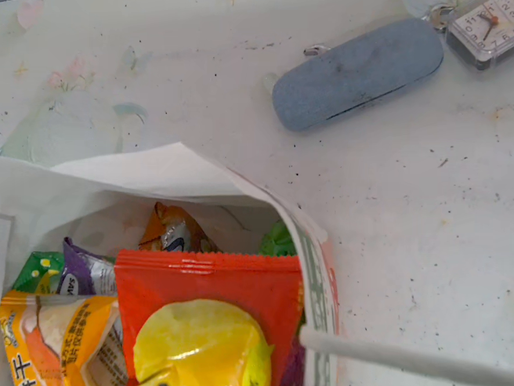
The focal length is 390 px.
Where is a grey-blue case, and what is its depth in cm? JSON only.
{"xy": [358, 77], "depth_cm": 35.8}
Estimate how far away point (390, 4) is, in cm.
40.7
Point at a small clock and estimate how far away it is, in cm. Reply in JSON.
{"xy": [493, 26], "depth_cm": 34.3}
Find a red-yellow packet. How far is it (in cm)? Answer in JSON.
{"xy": [207, 342], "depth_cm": 14.4}
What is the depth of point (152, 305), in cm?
15.4
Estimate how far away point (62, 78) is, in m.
0.535
